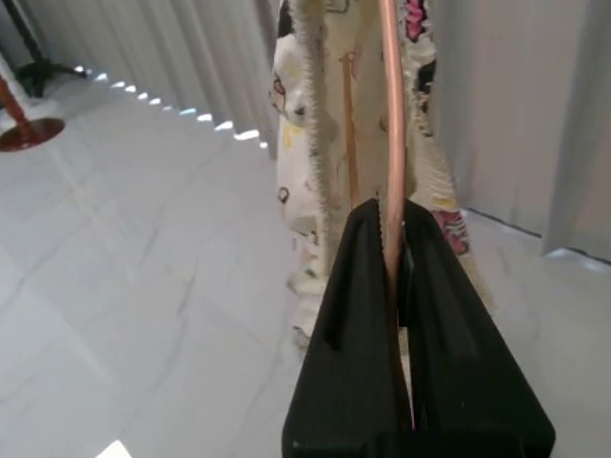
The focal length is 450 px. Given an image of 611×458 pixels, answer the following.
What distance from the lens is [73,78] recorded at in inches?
136.31

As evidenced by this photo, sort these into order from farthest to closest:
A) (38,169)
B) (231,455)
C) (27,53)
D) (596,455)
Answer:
1. (27,53)
2. (38,169)
3. (231,455)
4. (596,455)

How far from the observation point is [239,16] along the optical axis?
1860 mm

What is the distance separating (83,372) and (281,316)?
628mm

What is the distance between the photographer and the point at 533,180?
1385 millimetres

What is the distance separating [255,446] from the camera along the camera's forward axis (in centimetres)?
118.4

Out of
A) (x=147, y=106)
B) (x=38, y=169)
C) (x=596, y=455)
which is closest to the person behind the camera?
(x=596, y=455)

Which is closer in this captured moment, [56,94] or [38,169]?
[38,169]

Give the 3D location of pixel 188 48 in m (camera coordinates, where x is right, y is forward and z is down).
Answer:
(-0.595, 2.354, -0.925)

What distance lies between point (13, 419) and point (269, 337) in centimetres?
75.3

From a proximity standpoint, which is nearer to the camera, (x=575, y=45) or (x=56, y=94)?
(x=575, y=45)

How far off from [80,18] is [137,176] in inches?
56.23

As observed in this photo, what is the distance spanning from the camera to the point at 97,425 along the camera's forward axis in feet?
4.293

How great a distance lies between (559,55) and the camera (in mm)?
1086

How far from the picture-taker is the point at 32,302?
1.714 m

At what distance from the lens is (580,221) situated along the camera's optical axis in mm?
1337

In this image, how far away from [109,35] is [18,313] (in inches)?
74.33

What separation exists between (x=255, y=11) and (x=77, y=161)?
1.335m

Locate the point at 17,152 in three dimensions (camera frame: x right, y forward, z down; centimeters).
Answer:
(-159.5, 264.6, -42.5)

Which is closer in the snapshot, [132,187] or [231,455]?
[231,455]

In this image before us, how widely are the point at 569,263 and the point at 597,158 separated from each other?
1.273 feet

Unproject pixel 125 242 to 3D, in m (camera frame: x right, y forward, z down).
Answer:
(-0.729, 1.910, 0.054)

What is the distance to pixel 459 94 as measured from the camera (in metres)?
1.371
